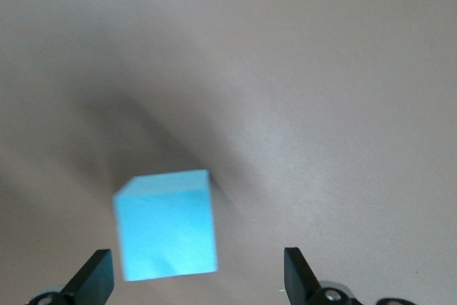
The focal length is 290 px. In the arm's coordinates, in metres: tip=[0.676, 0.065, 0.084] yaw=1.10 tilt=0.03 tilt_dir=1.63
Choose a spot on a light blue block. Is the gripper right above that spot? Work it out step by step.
Light blue block: at (164, 214)
Spot straight below the gripper: (200, 233)
Offset right in the image ≈ -0.022 m
Offset up in the image ≈ 0.013 m
Image right, in the arm's axes = (cos(yaw), sin(yaw)) = (cos(1.10), sin(1.10)) = (0.454, 0.891)
Image up, in the arm's axes = (-sin(yaw), cos(yaw)) = (-0.891, 0.454)
Move = offset right · image right + offset up · image up = -0.022 · (0.454, 0.891) + 0.013 · (-0.891, 0.454) = (-0.022, -0.014) m
New position = tip + move = (0.676, 0.065) + (-0.022, -0.014) = (0.654, 0.051) m
Distance to move = √((-0.022)² + (-0.014)²) = 0.026 m
Lined up (within 0.02 m)? 0.026 ≥ 0.02, so no
